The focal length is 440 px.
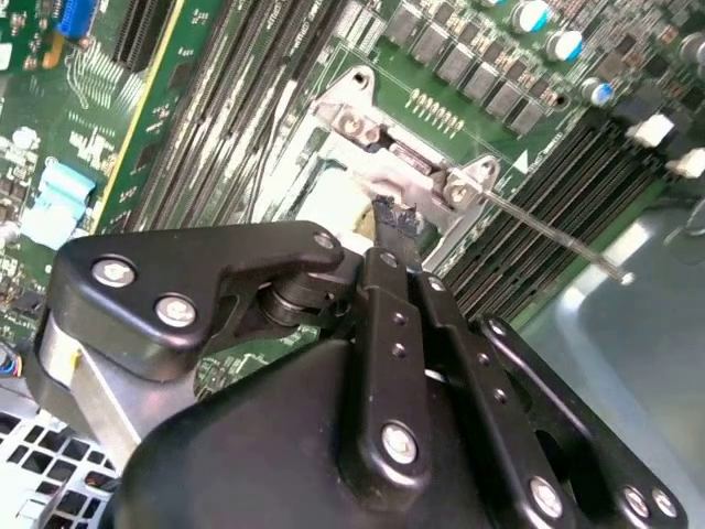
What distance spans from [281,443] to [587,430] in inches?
2.73

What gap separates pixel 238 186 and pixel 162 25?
0.186ft

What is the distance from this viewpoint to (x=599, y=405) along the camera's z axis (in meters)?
0.148

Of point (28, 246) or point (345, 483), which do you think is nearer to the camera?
point (345, 483)

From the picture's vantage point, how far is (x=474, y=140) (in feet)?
0.512

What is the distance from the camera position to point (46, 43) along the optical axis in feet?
0.429

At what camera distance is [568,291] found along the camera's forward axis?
18.5 centimetres

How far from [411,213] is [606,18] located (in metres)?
0.086

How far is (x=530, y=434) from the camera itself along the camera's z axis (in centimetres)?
7.8

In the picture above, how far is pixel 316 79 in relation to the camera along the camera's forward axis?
0.481ft

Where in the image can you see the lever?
(556, 234)

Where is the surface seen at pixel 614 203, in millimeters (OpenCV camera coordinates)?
(99, -22, 164)

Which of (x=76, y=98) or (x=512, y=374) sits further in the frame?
(x=76, y=98)

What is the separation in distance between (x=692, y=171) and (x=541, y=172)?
0.046m

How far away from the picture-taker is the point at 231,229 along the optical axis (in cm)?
9.8

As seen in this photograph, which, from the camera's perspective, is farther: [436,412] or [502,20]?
[502,20]

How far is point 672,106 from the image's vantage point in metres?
0.149

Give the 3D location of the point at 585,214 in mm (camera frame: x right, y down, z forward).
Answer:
(90, -18, 167)
